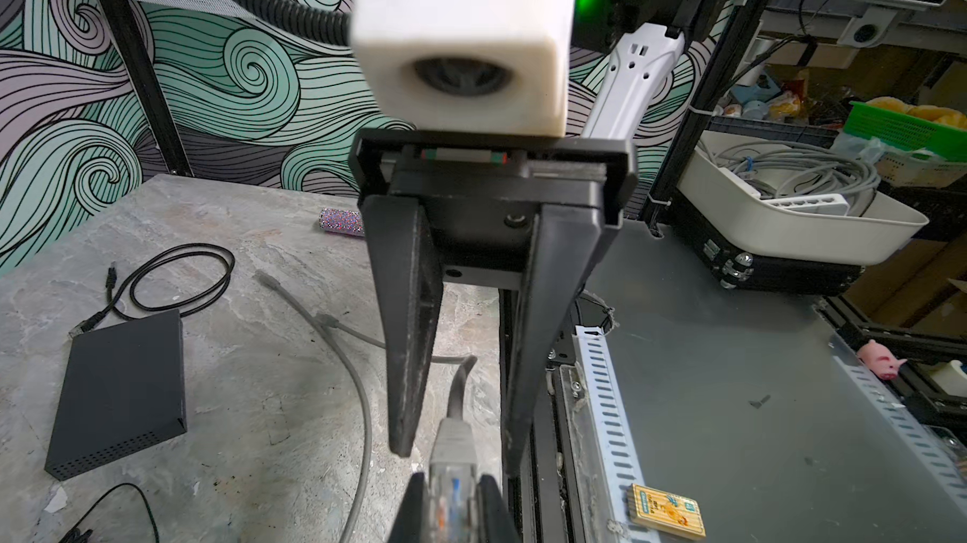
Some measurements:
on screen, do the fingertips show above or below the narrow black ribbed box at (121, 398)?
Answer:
below
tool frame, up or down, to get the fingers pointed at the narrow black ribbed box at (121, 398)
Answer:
down
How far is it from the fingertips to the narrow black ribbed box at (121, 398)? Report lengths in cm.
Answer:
42.9
